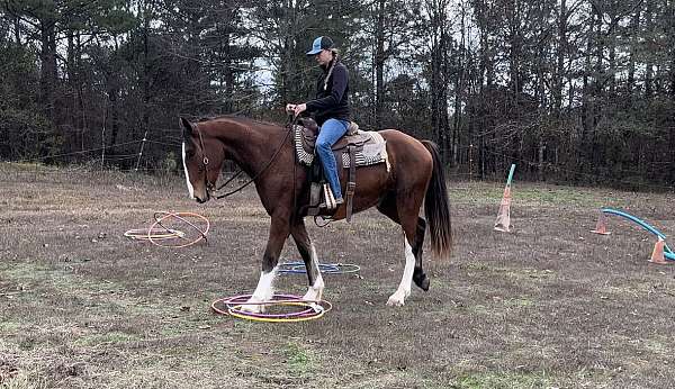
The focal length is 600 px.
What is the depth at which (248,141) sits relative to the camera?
6.03 metres

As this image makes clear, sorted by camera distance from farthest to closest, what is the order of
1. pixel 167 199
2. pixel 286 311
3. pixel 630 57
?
pixel 630 57, pixel 167 199, pixel 286 311

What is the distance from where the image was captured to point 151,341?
4887mm

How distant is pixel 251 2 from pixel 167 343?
21.7m

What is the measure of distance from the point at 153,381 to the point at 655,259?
26.3ft

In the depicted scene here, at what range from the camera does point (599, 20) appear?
26766mm

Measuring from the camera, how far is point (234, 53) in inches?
1111

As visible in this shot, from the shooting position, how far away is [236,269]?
26.2 ft

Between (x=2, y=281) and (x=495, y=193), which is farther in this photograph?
(x=495, y=193)

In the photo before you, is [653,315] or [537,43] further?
[537,43]

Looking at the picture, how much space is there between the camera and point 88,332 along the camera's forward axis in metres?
5.11

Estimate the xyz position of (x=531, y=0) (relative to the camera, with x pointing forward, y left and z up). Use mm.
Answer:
(27750, -8977, 8977)

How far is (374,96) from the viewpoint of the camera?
29.7 m

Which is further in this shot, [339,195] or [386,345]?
[339,195]

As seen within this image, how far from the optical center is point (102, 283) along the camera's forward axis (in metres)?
6.95

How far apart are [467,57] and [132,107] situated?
16.2m

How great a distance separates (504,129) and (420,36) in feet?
20.6

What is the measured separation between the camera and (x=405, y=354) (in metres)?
4.76

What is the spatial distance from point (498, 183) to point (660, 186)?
6.75m

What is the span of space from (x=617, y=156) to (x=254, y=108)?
16058 mm

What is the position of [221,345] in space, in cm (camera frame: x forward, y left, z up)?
(488, 95, -123)

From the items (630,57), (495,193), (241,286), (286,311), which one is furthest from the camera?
(630,57)

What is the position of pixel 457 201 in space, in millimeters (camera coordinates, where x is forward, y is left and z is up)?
(18156, -3626, -221)
